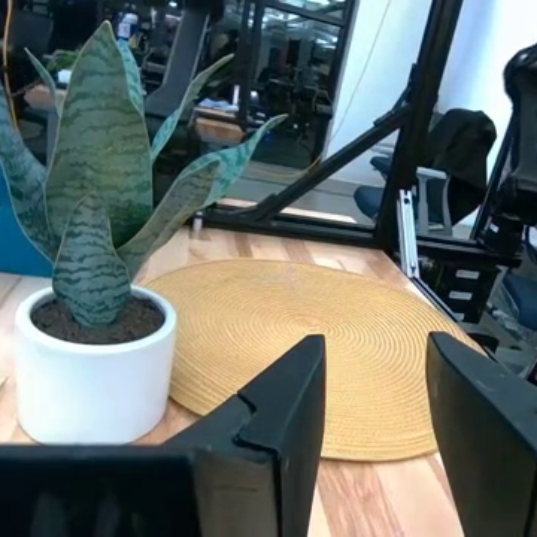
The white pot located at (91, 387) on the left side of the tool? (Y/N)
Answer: Y.
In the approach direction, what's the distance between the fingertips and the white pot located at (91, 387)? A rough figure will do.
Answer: The white pot located at (91, 387): 6 inches.
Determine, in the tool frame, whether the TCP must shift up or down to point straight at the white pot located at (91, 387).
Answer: The gripper should go down.
